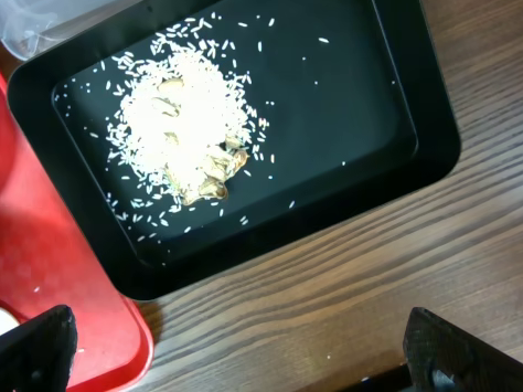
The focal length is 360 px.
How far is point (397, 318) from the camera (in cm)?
31.8
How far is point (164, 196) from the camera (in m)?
0.288
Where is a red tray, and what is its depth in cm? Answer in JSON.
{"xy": [15, 244], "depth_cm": 29.9}
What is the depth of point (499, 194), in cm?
29.1
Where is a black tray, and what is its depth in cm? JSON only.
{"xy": [364, 144], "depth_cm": 27.9}
